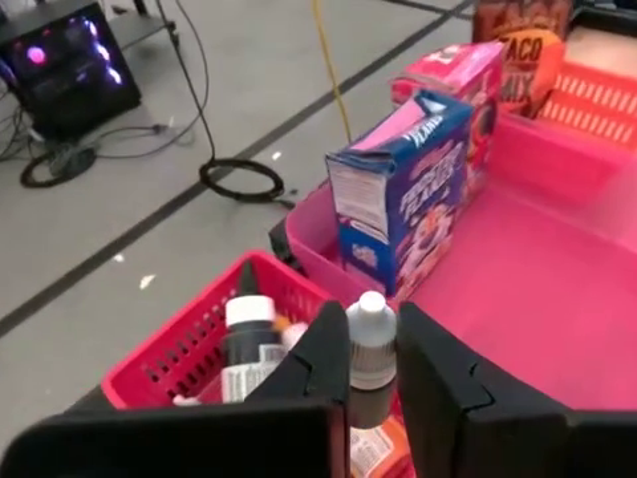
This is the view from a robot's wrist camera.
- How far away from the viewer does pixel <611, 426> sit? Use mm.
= 34
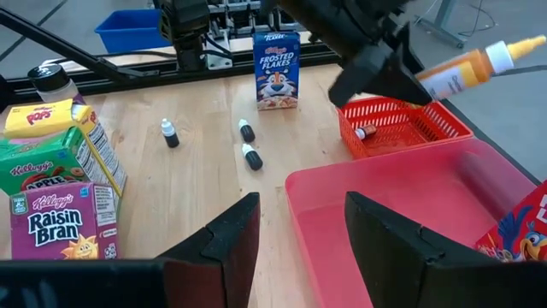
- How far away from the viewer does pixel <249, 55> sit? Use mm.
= 610
